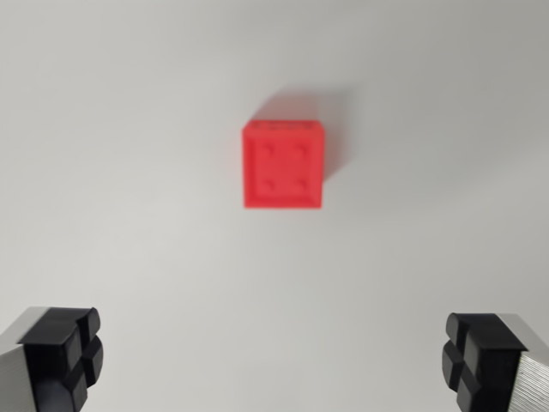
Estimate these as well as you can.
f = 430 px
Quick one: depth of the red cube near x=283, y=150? 28.4 cm
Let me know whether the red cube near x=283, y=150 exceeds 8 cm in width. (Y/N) N
